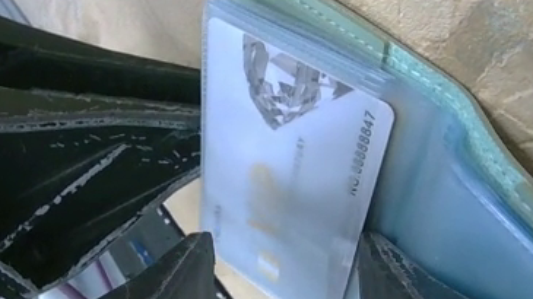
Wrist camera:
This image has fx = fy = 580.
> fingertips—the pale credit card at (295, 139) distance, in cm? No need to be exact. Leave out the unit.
3
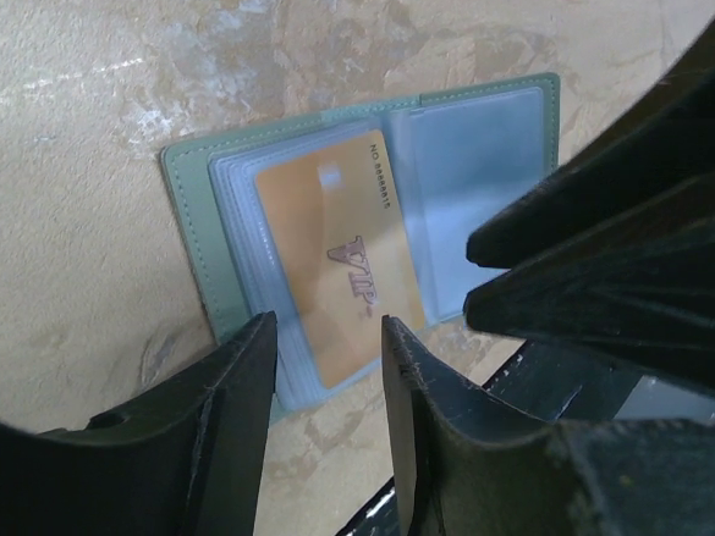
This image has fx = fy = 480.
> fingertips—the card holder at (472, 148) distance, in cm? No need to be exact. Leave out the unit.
10
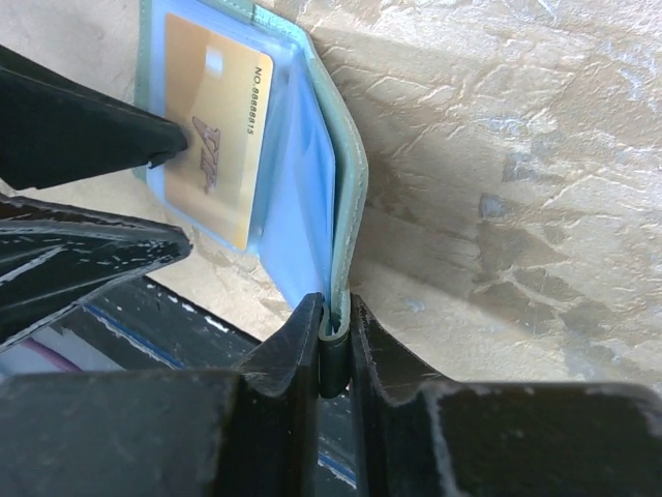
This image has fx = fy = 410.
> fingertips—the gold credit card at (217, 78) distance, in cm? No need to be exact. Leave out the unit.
10
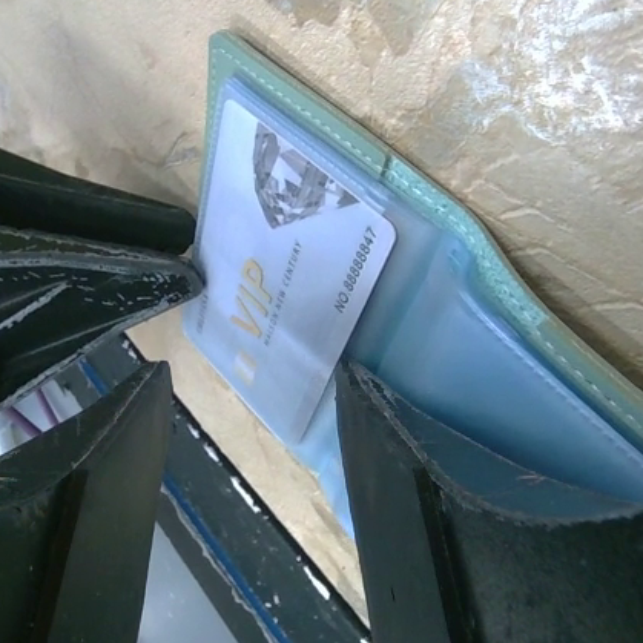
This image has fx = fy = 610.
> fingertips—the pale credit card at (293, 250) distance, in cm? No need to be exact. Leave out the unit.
3
